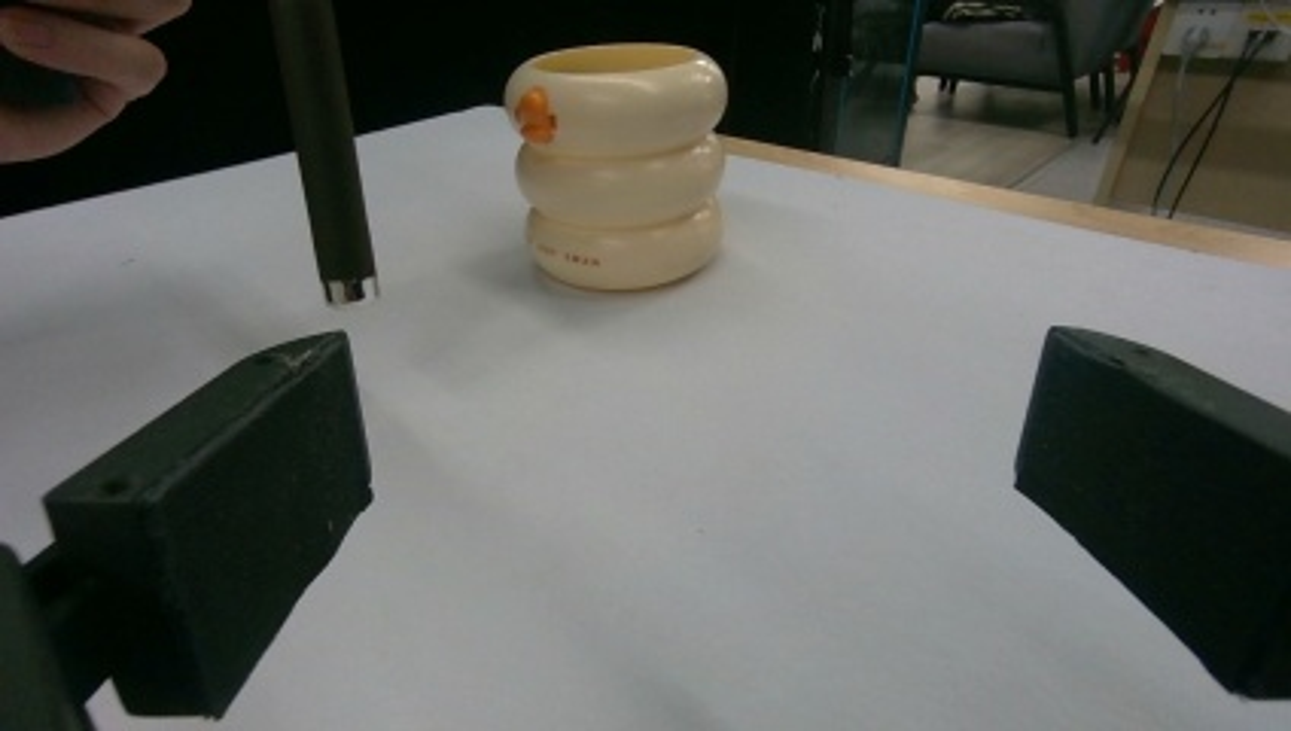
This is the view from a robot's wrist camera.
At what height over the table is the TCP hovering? 8.3 centimeters
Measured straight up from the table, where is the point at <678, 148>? 6.8 centimeters
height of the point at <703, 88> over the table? 9.1 centimeters
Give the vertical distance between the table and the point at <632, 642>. 0.0 centimeters
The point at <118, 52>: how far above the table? 12.4 centimeters
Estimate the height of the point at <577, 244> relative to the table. 2.8 centimeters
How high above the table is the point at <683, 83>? 9.4 centimeters
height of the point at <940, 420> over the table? 0.0 centimeters
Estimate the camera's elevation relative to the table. 15.3 centimeters
